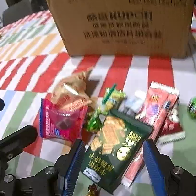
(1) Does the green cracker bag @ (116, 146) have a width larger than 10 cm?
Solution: no
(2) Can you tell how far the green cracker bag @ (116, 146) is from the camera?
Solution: Roughly 14.9 cm.
